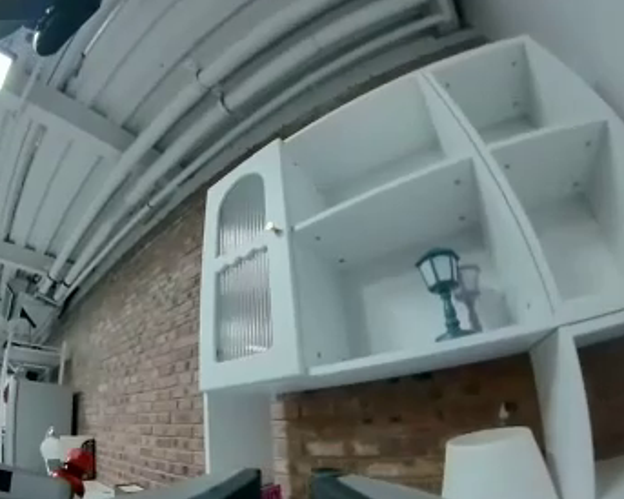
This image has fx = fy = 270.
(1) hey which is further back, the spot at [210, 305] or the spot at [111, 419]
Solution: The spot at [111, 419]
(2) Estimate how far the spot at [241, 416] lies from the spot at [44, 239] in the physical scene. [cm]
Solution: 302.6 centimeters
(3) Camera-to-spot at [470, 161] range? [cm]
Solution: 49.6 centimeters
